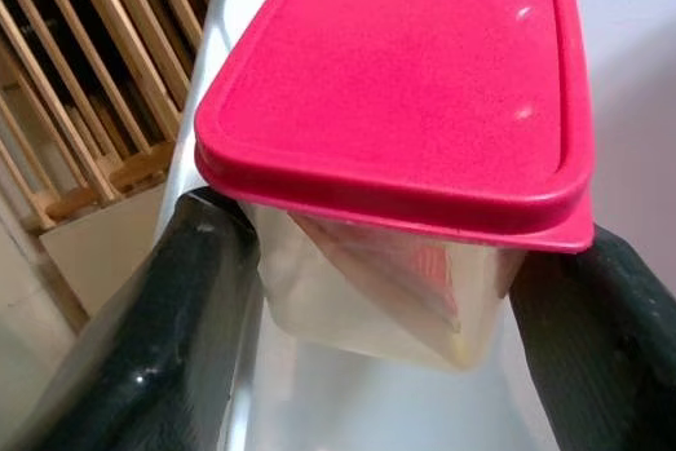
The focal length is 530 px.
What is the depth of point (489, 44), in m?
0.10
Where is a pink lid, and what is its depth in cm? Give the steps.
Pixel: (403, 88)
Endpoints: (218, 76), (587, 91)
Apparent size = √((587 − 218)² + (91 − 76)²) = 369 px
Actual size ≈ 6.1 cm
Distance = focal length × actual size ÷ apparent size = 530 × 6.1 ÷ 369 = 8.8 cm
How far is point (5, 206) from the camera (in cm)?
73.5
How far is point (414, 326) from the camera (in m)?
0.10
